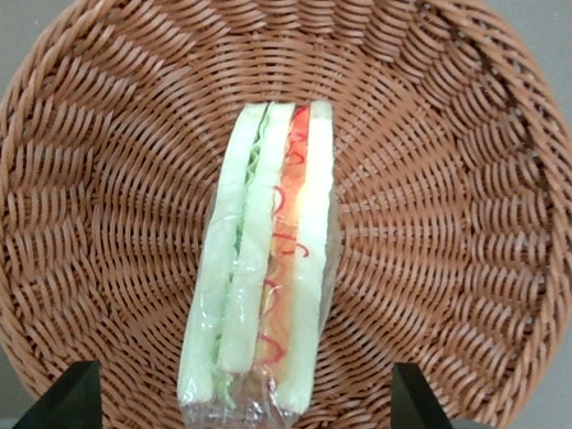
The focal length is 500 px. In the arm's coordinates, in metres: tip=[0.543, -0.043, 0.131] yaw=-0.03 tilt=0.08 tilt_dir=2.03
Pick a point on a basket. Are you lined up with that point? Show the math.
Basket: pixel (460, 197)
Going straight down, the gripper lands at: (252, 360)
Offset right in the image ≈ 0.104 m
Offset up in the image ≈ 0.048 m
Image right, in the arm's axes = (cos(yaw), sin(yaw)) = (cos(-0.03), sin(-0.03)) = (1.000, -0.030)
Image up, in the arm's axes = (-sin(yaw), cos(yaw)) = (0.030, 1.000)
Move = offset right * image right + offset up * image up = 0.104 * (1.000, -0.030) + 0.048 * (0.030, 1.000) = (0.105, 0.045) m
Goal = tip + move = (0.543, -0.043) + (0.105, 0.045) = (0.648, 0.002) m
Length of the move = sqrt(0.105^2 + 0.045^2) = 0.114 m
Lined up (within 0.02 m)? 0.114 >= 0.02, so no
